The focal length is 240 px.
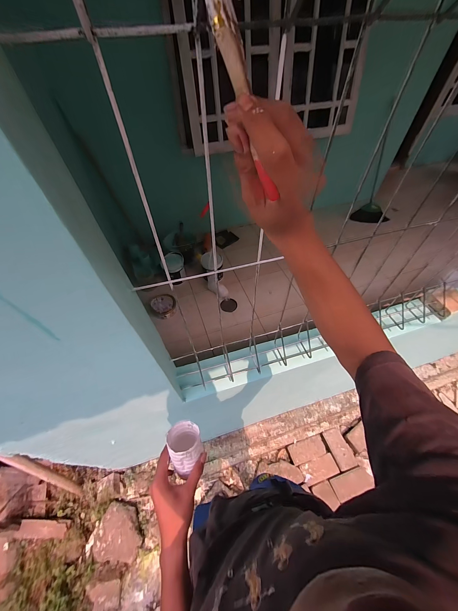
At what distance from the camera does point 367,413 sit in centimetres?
30.5

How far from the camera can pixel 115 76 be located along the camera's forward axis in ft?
4.463

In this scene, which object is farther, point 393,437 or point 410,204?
point 410,204

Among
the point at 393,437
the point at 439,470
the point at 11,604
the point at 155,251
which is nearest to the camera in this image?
the point at 439,470

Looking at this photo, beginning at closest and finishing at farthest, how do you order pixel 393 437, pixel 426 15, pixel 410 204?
pixel 393 437 → pixel 426 15 → pixel 410 204

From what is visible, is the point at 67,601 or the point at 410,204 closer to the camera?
the point at 410,204

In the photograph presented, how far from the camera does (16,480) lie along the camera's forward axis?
4.400 ft

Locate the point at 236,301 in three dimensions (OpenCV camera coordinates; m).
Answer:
(0.061, -0.029, 1.953)

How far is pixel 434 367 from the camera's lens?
178.0 centimetres

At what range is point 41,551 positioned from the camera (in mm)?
1167

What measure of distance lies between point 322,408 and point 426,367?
3.019ft

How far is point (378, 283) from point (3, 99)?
38.78 inches

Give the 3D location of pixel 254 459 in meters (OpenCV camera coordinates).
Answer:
(0.155, 0.934, 1.426)

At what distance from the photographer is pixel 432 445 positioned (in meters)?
0.232

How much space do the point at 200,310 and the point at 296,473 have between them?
1.259 m

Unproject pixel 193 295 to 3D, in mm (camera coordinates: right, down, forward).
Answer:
(-301, -87, 2008)

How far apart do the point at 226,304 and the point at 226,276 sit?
27.1 centimetres

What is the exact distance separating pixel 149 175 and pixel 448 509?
7.068 feet

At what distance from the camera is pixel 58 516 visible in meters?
1.238

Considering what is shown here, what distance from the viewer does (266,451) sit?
56.94 inches

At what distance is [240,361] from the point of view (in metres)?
0.920

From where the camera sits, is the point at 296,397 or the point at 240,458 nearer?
the point at 240,458
